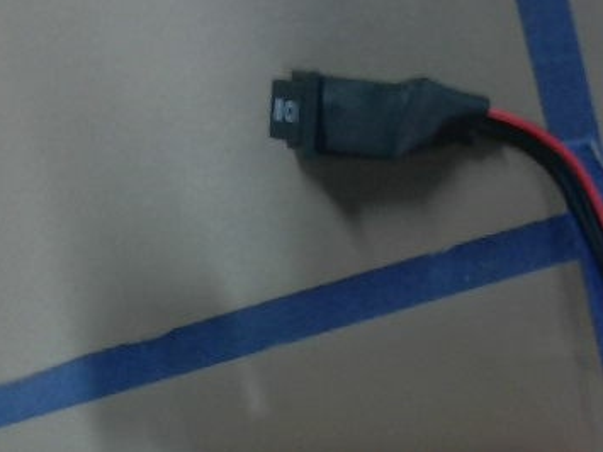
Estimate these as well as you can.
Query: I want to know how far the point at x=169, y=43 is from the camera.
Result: 0.166 meters
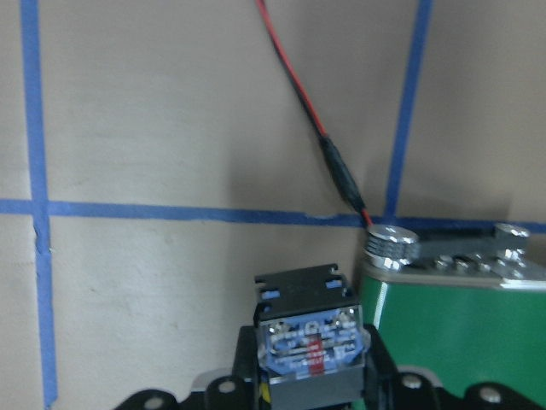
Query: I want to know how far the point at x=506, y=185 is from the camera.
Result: 0.303 meters
